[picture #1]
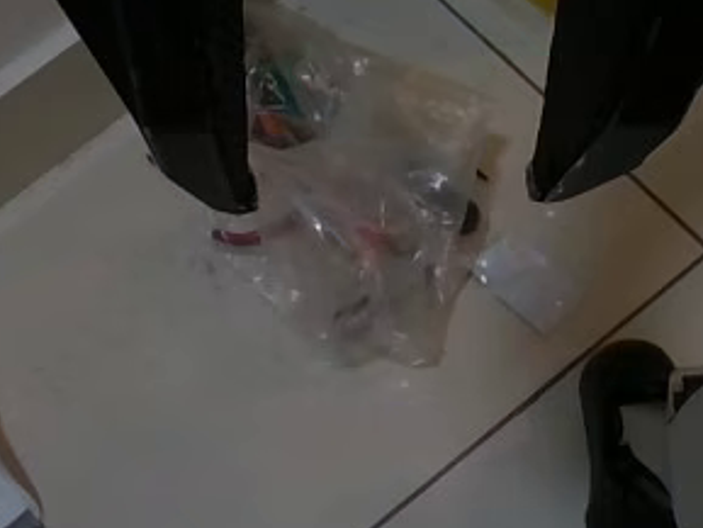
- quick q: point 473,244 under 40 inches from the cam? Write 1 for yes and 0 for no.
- 1
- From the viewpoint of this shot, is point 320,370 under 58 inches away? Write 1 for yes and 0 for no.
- 1
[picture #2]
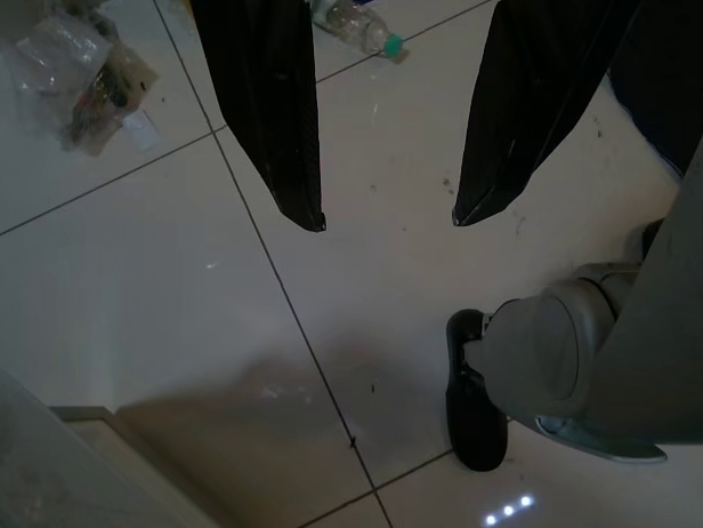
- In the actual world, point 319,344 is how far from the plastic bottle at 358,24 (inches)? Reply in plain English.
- In the real scene, point 319,344 and the plastic bottle at 358,24 are separated by 18.4 inches, point to point.
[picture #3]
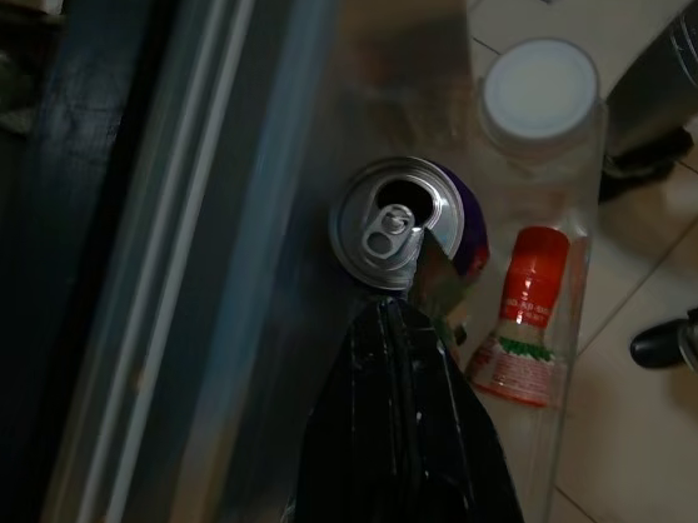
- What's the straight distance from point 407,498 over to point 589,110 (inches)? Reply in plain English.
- Taking depth into account, point 407,498 and point 589,110 are 5.9 inches apart.
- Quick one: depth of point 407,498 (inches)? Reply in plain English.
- Relative to the camera, point 407,498 sits at a depth of 2.7 inches.
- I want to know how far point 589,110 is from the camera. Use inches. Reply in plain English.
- As far as I can tell, point 589,110 is 6.6 inches from the camera.
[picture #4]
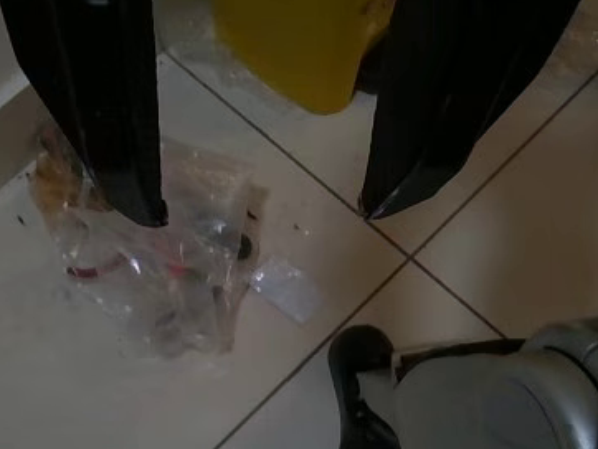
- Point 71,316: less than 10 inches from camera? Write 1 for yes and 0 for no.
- 0
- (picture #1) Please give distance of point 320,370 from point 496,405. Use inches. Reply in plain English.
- The distance from point 320,370 to point 496,405 is 4.6 inches.
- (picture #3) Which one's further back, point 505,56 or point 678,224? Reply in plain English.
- Of point 505,56 and point 678,224, the camera is farther from point 678,224.
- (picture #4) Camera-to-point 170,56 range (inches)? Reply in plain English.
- Relative to the camera, point 170,56 sits at a depth of 29.3 inches.
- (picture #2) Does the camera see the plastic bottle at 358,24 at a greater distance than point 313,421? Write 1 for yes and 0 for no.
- 1
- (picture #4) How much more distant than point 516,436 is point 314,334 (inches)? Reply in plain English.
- Along the depth axis, point 314,334 lies beyond point 516,436 by 14.8 inches.
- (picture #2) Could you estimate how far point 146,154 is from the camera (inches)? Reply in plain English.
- Looking through the camera, point 146,154 is about 26.5 inches away.
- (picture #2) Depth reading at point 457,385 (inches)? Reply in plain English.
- Point 457,385 has a depth from the camera of 22.5 inches.
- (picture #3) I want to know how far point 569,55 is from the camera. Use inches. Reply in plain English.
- From the lens, point 569,55 is about 6.7 inches away.
